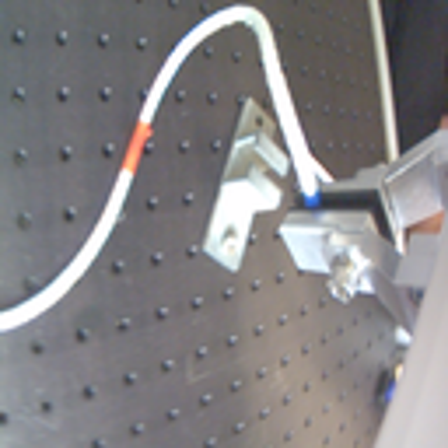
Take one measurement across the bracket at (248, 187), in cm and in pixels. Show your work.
Real size ≈ 4.0 cm
Edge pixels: (221, 179), (281, 197)
Size in pixels = √((281 - 221)² + (197 - 179)²) = 63 px
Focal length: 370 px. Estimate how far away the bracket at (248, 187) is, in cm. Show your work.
Distance = focal length · real size / size in pixels = 370 · 4.0 / 63 = 23.5 cm
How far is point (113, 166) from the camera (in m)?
0.201
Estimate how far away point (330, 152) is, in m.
0.317
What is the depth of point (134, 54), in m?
0.210
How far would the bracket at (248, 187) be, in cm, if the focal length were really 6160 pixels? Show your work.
Distance = focal length · real size / size in pixels = 6160 · 4.0 / 63 = 391.1 cm
